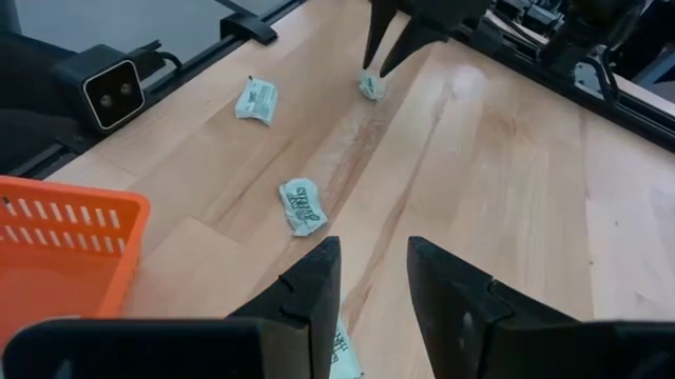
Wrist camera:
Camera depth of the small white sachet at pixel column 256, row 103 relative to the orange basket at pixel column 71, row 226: farther.
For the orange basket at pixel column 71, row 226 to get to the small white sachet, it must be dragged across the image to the right.
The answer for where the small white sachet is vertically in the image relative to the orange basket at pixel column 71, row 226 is up.
